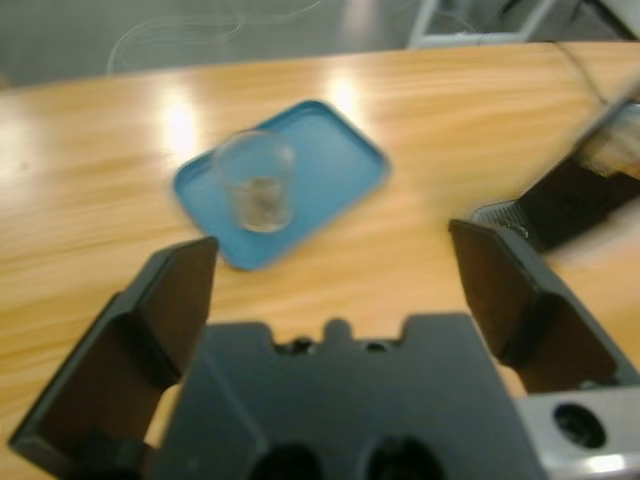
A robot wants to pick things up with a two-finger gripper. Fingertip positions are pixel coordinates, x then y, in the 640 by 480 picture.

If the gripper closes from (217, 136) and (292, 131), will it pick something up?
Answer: No

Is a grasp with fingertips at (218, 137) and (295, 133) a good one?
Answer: No

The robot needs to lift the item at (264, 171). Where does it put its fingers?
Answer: [[214, 179], [298, 177]]

